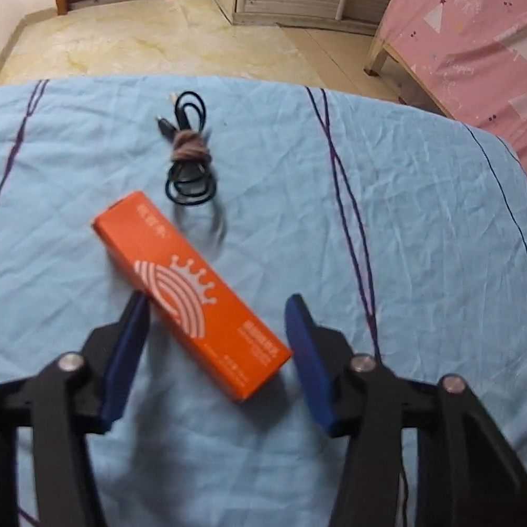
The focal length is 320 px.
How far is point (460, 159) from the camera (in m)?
0.200
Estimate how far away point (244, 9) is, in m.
1.678
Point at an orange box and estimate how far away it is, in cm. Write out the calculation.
Pixel: (204, 314)
Endpoints: (162, 317), (212, 270)
Size in the image = sqrt((212 - 162)^2 + (317 - 270)^2) = 69 px
Actual size ≈ 2.5 cm
Depth = focal length * actual size / size in the image = 320 * 2.5 / 69 = 11.6 cm
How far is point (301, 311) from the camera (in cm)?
10.5
